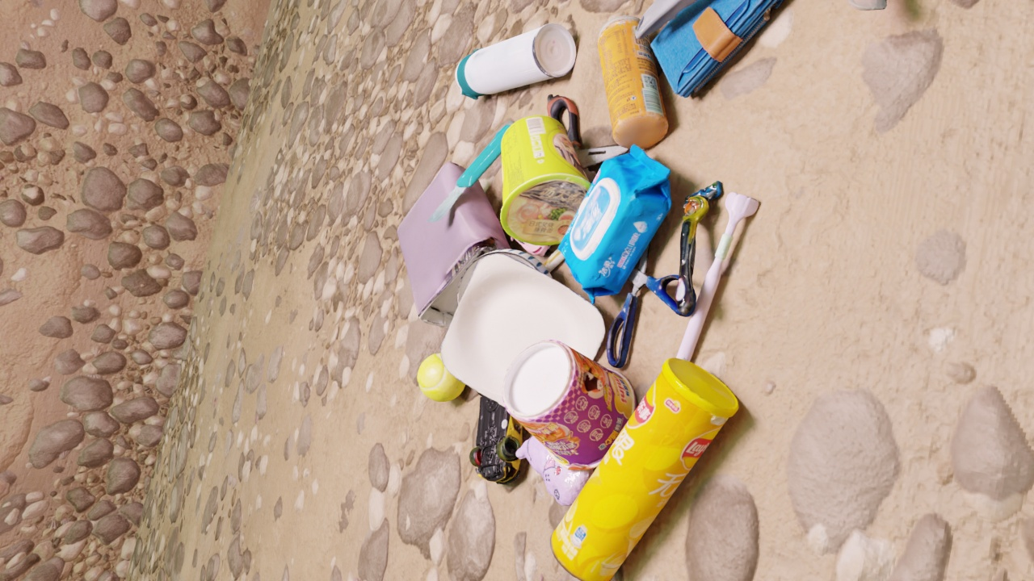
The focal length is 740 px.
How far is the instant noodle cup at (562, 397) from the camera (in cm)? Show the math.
Edges: (512, 364), (618, 434)
True size across the line of sight ≈ 12.4 cm
Size in the image = √((618 - 512)² + (434 - 364)²) = 127 px
Distance = focal length × true size / size in the image = 740 × 12.4 / 127 = 72.3 cm
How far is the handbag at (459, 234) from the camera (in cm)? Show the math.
Edges: (492, 205), (414, 305)
True size across the line of sight ≈ 17.0 cm
Size in the image = √((492 - 414)² + (305 - 205)²) = 127 px
Distance = focal length × true size / size in the image = 740 × 17.0 / 127 = 99.1 cm
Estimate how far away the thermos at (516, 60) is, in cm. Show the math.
Edges: (458, 84), (575, 42)
True size across the line of sight ≈ 17.2 cm
Size in the image = √((575 - 458)² + (84 - 42)²) = 124 px
Distance = focal length × true size / size in the image = 740 × 17.2 / 124 = 102.6 cm
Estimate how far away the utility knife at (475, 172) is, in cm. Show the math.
Edges: (510, 125), (429, 220)
True size across the line of sight ≈ 16.6 cm
Size in the image = √((510 - 429)² + (220 - 125)²) = 125 px
Distance = focal length × true size / size in the image = 740 × 16.6 / 125 = 98.3 cm
